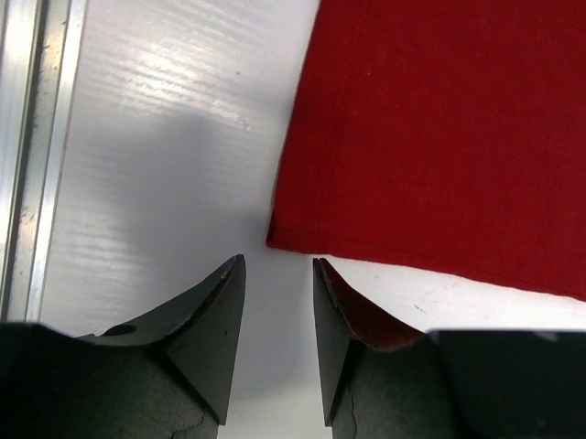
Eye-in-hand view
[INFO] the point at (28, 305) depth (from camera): 5.8 inches.
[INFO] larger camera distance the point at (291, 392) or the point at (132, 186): The point at (291, 392).
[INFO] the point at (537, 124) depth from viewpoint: 7.2 inches.
